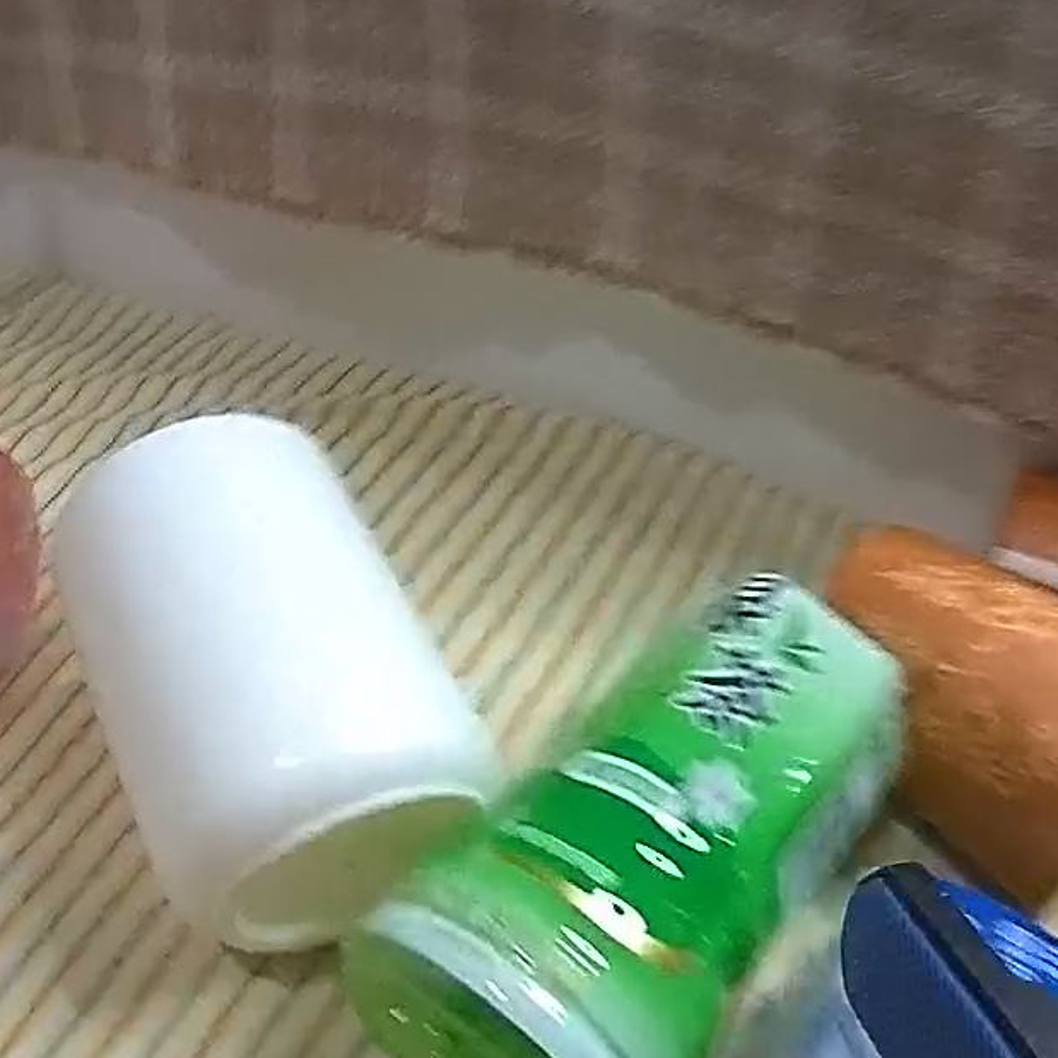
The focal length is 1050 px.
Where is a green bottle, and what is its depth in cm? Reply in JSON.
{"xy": [546, 971], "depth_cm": 15.4}
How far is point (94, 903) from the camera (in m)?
0.227
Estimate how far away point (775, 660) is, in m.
0.202
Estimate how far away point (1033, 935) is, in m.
0.160
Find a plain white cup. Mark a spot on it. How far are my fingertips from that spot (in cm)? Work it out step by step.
Where the fingertips would meet: at (405, 837), depth ≈ 12.9 cm
Plain white cup: at (289, 732), depth ≈ 18.3 cm
Forward = object depth - fingertip depth = 18.3 - 12.9 = 5.4 cm
Right of the fingertips ≈ -2.0 cm
Down from the fingertips ≈ -0.4 cm
Total distance = sqrt(forward^2 + right^2 + down^2) = sqrt(5.4^2 + (-2.0)^2 + (-0.4)^2) = 5.8 cm
